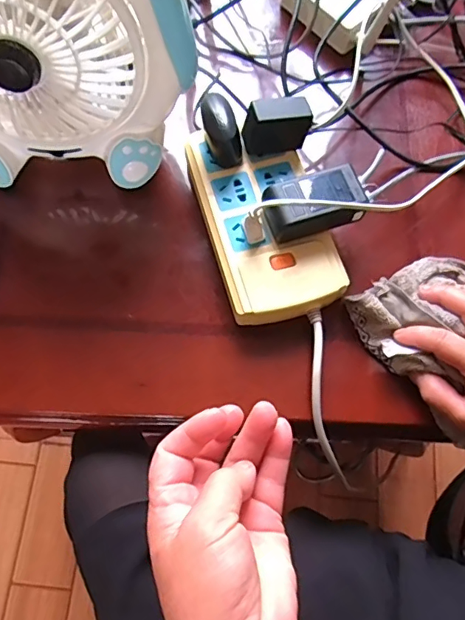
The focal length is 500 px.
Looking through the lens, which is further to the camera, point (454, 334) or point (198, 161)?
point (198, 161)

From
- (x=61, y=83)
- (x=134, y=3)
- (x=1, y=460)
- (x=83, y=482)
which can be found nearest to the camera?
(x=134, y=3)

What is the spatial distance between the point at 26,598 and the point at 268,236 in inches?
29.38

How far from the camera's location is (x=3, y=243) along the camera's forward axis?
492 millimetres

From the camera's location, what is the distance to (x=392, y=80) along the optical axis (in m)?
0.556

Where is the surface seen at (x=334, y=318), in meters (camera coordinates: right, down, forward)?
(0.094, 0.008, 0.458)

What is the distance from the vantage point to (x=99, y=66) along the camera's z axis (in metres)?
0.380

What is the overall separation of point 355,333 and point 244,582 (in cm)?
27.5

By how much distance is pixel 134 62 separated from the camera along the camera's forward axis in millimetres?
373

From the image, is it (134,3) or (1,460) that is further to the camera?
(1,460)

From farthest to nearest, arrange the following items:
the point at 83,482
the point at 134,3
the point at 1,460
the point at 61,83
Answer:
the point at 1,460 > the point at 83,482 > the point at 61,83 > the point at 134,3

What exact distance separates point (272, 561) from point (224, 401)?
7.57 inches

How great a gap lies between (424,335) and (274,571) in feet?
0.775

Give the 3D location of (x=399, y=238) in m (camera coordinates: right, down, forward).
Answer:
(0.163, -0.069, 0.485)

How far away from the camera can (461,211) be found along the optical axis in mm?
495

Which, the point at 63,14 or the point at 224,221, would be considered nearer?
the point at 63,14

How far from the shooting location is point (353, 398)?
428 mm

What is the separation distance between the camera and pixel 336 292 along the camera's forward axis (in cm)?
43.4

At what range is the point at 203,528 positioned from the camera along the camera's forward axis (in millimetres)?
226

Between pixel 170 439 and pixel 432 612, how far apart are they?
0.823 feet

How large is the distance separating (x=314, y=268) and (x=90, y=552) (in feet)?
1.006

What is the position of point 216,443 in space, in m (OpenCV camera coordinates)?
(-0.010, 0.080, 0.299)

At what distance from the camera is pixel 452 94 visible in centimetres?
53.0
